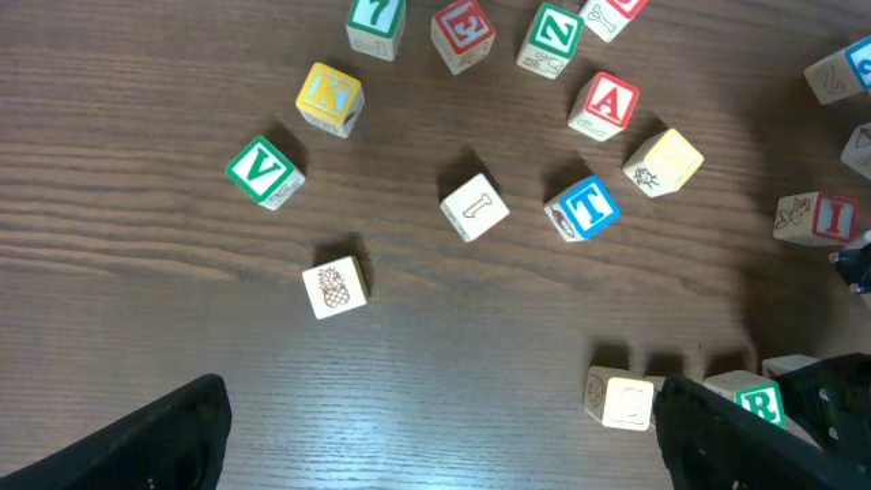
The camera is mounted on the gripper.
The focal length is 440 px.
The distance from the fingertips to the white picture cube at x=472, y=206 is 7.2 inches.
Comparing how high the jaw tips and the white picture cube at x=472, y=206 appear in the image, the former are lower.
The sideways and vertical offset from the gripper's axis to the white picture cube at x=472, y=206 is 0.8 inches to the right and 1.0 inches down.
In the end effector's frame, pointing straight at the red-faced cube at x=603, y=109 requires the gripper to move up.
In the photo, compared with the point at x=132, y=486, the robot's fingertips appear higher.
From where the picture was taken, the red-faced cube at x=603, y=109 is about 10.9 inches away.
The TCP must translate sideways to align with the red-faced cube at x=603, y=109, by 4.1 inches to the right.
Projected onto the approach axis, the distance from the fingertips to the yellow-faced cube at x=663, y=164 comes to 8.0 inches.
